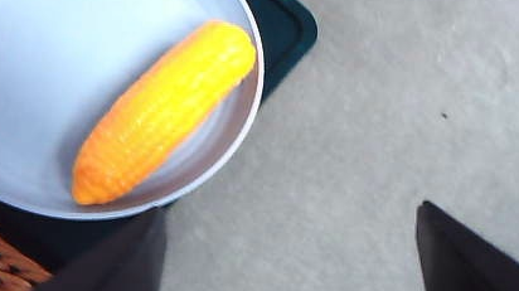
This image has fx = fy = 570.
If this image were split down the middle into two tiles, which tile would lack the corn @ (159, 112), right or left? Right
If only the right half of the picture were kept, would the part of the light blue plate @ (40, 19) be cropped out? Yes
